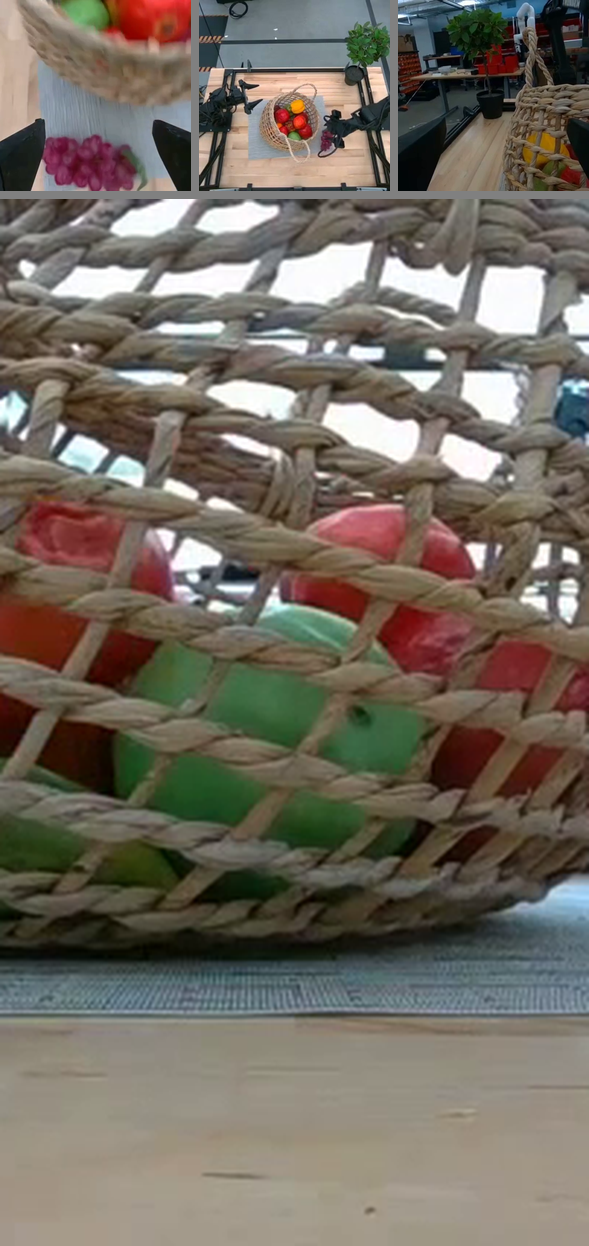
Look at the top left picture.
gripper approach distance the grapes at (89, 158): 74 millimeters.
